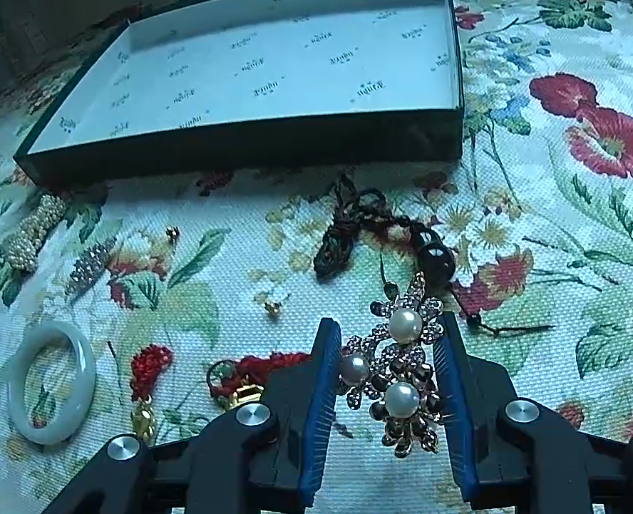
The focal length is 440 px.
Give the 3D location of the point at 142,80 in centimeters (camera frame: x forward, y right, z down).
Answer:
(35.8, -16.6, -15.7)

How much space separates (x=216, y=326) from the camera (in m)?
0.200

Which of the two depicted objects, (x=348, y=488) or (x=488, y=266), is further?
(x=488, y=266)

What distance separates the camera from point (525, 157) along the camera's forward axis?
20.9 cm

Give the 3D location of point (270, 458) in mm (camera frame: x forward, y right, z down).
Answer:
(75, -10, 37)

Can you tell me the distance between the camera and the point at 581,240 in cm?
17.6

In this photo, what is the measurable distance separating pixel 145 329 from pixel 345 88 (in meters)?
0.193

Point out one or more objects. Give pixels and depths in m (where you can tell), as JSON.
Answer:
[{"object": "dark bead", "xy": [433, 255], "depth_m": 0.176}, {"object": "small earring", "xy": [273, 306], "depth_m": 0.192}, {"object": "white jade bangle", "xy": [52, 383]}]

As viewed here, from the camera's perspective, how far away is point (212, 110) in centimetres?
29.8

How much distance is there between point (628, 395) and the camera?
0.133 meters

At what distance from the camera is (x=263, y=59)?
12.68 inches

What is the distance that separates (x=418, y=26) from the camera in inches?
11.88

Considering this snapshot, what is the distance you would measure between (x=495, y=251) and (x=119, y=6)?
29.34 inches

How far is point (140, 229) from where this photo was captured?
24.9 cm

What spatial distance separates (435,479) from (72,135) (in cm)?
37.8

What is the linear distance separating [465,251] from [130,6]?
713 millimetres

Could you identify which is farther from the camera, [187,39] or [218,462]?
[187,39]

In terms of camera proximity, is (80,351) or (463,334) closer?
(463,334)
